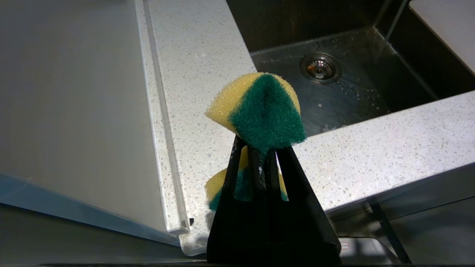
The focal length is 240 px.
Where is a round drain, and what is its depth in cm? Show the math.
Location: (320, 69)
Edge pixels: (300, 68), (340, 68)
Span in the image = 340 - 300 = 40 px
Real span ≈ 11.7 cm
Distance = focal length × real span / span in the image = 240 × 11.7 / 40 = 70.2 cm
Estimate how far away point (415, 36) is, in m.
0.66
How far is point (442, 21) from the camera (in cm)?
59.8
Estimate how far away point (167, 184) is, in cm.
30.1
